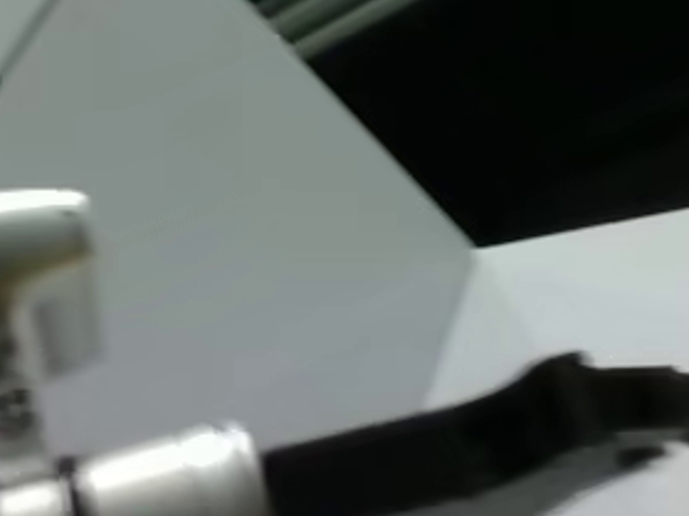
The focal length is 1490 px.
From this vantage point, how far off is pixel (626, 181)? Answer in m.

around 2.751 metres

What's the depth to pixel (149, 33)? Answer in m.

around 0.979 metres

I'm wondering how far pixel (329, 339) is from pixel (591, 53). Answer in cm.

around 180.7 centimetres

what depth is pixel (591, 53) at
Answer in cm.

around 272.3 centimetres

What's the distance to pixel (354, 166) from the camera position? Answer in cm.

around 110.6 centimetres

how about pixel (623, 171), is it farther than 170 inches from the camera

no

